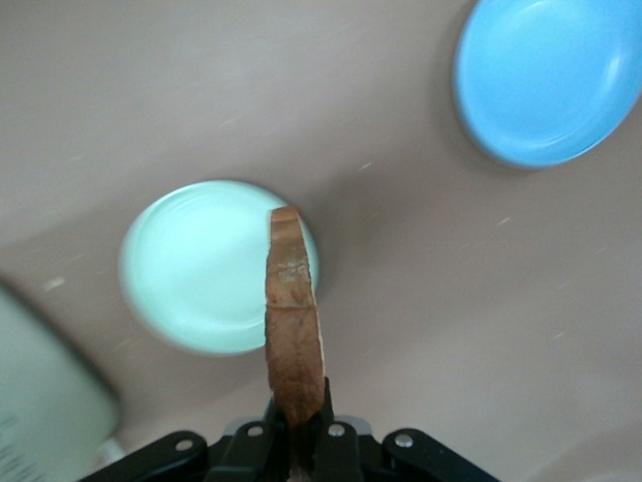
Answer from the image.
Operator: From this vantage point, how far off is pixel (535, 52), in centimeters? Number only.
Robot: 40.2
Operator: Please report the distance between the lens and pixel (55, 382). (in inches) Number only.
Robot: 15.2
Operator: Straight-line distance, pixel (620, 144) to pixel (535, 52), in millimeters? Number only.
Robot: 155
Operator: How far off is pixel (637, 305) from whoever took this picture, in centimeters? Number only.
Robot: 52.1
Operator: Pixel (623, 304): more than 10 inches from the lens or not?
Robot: Yes
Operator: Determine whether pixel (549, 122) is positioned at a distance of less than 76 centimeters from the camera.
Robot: Yes
